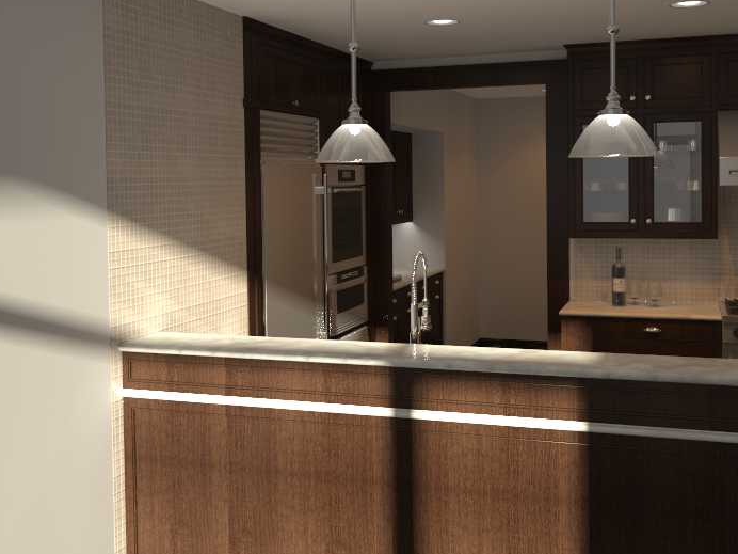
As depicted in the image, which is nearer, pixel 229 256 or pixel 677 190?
pixel 229 256

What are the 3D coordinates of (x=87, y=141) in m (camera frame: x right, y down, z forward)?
(-1.07, -0.52, 3.54)

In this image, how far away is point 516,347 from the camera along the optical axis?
9773mm

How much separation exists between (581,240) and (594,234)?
1.05 ft

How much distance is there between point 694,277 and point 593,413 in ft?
10.9

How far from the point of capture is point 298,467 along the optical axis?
11.9ft

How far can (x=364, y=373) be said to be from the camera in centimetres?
349

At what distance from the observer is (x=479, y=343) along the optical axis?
395 inches

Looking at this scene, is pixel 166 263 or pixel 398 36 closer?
pixel 166 263

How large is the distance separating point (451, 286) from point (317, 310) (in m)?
3.40

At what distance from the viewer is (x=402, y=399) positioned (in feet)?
11.3

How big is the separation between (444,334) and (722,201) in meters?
3.33

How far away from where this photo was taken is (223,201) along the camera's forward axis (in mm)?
4617

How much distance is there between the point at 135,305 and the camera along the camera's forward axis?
390 cm

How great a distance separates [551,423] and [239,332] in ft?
6.65

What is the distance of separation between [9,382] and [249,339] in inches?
39.4

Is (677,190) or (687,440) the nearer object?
(687,440)

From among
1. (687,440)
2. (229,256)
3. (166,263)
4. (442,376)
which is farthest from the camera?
(229,256)

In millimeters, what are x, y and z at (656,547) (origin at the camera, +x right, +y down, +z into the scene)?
(952, 890, 3233)

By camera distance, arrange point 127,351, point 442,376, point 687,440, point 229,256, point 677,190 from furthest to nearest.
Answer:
1. point 677,190
2. point 229,256
3. point 127,351
4. point 442,376
5. point 687,440

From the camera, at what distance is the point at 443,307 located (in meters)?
8.86

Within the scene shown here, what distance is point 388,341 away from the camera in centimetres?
696

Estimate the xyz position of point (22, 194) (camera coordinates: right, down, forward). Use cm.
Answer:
(-119, -28, 320)
